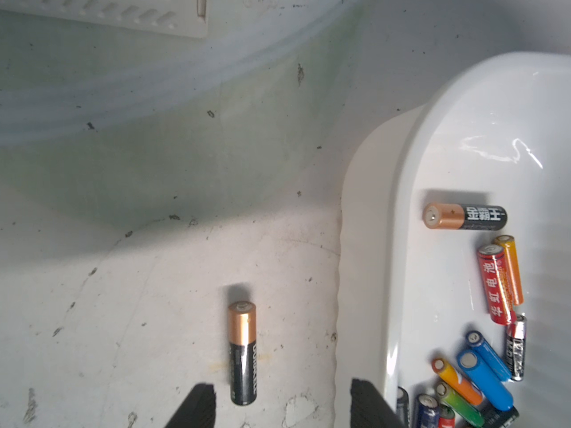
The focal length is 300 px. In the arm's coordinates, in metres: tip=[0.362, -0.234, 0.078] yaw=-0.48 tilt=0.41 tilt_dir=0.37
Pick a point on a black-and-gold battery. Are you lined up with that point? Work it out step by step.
Black-and-gold battery: at (243, 355)
Spot straight below the gripper: (251, 306)
Offset right in the image: about -0.004 m
Offset up in the image: about -0.022 m
Image right, in the arm's axes = (cos(yaw), sin(yaw)) = (cos(-0.48), sin(-0.48)) = (0.887, -0.462)
Image up, in the arm's axes = (-sin(yaw), cos(yaw)) = (0.462, 0.887)
Move = offset right * image right + offset up * image up = -0.004 * (0.887, -0.462) + (-0.022) * (0.462, 0.887) = (-0.014, -0.018) m
Target = tip + move = (0.362, -0.234) + (-0.014, -0.018) = (0.348, -0.252) m
Length of the move = sqrt((-0.014)^2 + (-0.018)^2) = 0.023 m
Lined up (within 0.02 m)? 0.023 >= 0.02, so no
